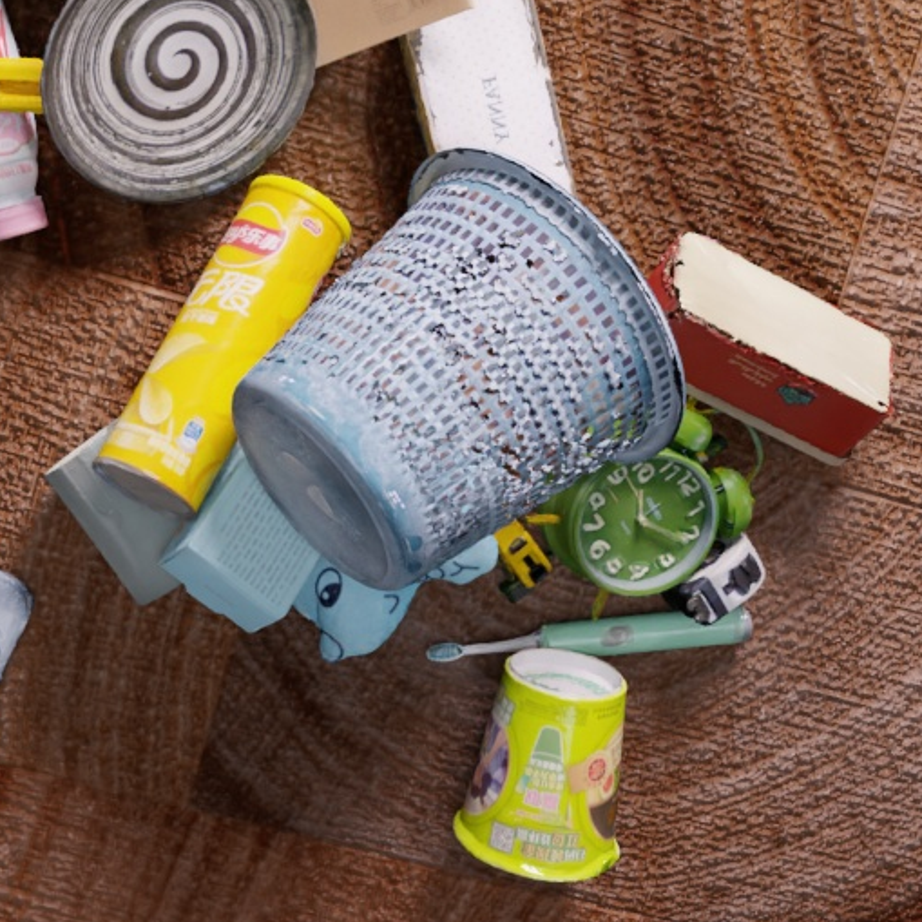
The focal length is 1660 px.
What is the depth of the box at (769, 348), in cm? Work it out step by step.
Edge pixels: (647, 278), (889, 411)
Actual size ≈ 17.9 cm
Size in pixels = √((889 - 647)² + (411 - 278)²) = 276 px
Depth = focal length · actual size / size in pixels = 1660 · 17.9 / 276 = 107.7 cm
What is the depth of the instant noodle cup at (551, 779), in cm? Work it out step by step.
Edge pixels: (543, 647), (544, 881)
Actual size ≈ 15.3 cm
Size in pixels = √((544 - 543)² + (881 - 647)²) = 234 px
Depth = focal length · actual size / size in pixels = 1660 · 15.3 / 234 = 108.5 cm
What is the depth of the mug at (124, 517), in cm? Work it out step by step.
Edge pixels: (77, 447), (178, 587)
Actual size ≈ 11.0 cm
Size in pixels = √((178 - 77)² + (587 - 447)²) = 173 px
Depth = focal length · actual size / size in pixels = 1660 · 11.0 / 173 = 105.5 cm
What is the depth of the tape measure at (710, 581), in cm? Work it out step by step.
Edge pixels: (671, 607), (750, 539)
Actual size ≈ 7.1 cm
Size in pixels = √((750 - 671)² + (607 - 539)²) = 104 px
Depth = focal length · actual size / size in pixels = 1660 · 7.1 / 104 = 113.3 cm
